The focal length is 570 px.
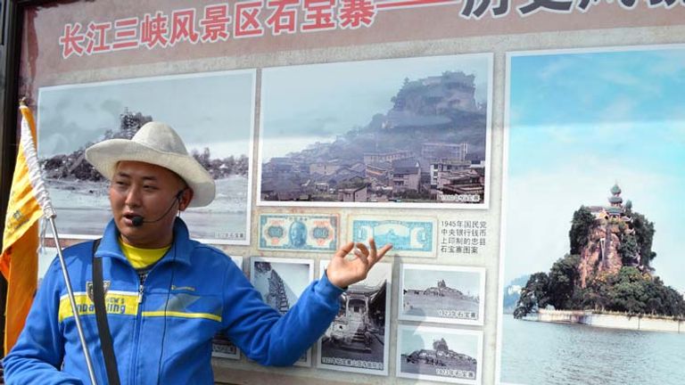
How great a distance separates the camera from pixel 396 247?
2189 mm

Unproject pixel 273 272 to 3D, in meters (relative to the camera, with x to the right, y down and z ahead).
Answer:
(-0.28, 0.32, 2.33)

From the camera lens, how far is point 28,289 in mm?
2525

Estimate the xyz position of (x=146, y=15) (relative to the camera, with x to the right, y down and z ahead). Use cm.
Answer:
(-89, -80, 260)

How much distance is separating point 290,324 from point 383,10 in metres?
1.25

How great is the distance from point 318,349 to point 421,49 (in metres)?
1.24

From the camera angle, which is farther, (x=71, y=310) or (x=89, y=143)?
(x=89, y=143)

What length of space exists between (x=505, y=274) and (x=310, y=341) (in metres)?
0.74

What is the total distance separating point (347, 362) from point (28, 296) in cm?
144

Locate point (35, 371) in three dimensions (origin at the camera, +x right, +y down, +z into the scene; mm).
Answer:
(-1055, 614, 1970)

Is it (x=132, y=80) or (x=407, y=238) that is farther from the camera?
(x=132, y=80)

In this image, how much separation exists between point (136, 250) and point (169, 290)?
218mm

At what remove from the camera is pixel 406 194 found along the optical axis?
7.17 feet

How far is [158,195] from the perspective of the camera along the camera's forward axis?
2.08 meters

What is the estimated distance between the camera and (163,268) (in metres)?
2.10

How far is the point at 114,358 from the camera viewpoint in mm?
1989

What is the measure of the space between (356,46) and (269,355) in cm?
123

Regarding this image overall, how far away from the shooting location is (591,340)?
1.97 meters

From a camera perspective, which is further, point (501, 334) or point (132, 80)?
point (132, 80)

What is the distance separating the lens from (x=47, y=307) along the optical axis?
2.11m

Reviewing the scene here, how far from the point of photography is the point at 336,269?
2.02 meters
